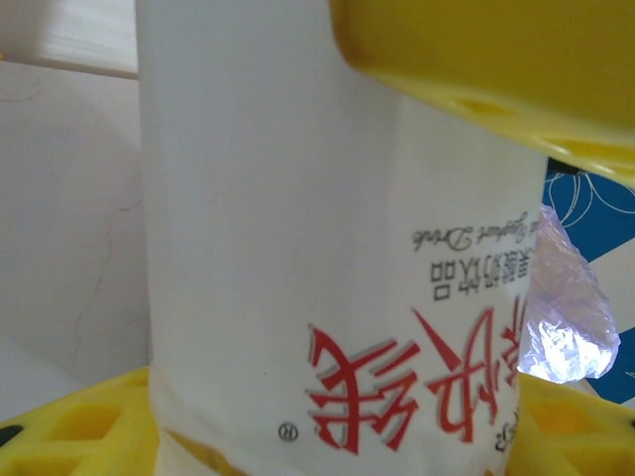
What is the distance between the camera and the spot at pixel 411,352, in centimetres? Just the number. Answer: 5.5
Estimate how far from the lens the spot at pixel 64,122 is. (Unit: centimetres) Just the number. Answer: 45.5
Of the two, the spot at pixel 553,189 and the spot at pixel 131,253, which one is farther back? Answer: spot at pixel 553,189
